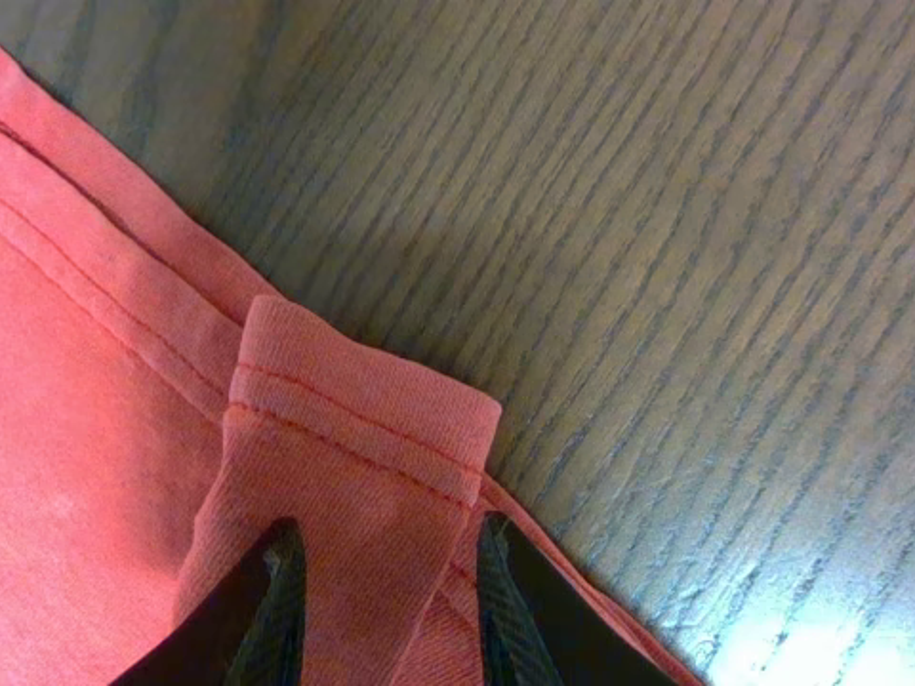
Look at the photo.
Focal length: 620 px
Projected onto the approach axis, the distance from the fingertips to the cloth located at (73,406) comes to 4.1 centimetres.
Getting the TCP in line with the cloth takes 6.7 centimetres to the left and 0.4 centimetres up.
